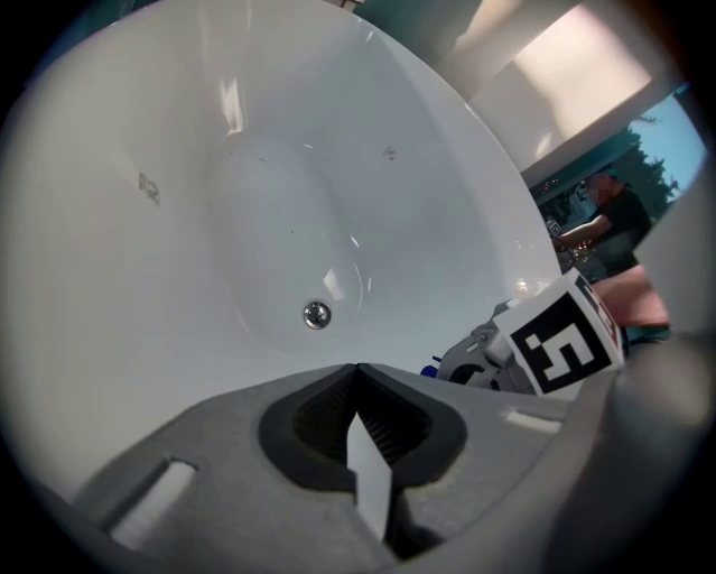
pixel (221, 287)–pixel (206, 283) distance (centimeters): 4.0
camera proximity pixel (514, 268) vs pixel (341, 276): pixel (514, 268)
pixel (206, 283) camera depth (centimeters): 33.1
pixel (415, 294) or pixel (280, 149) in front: pixel (415, 294)
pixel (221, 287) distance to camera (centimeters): 34.6
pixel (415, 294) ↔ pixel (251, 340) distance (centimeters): 40.0
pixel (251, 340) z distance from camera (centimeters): 35.2
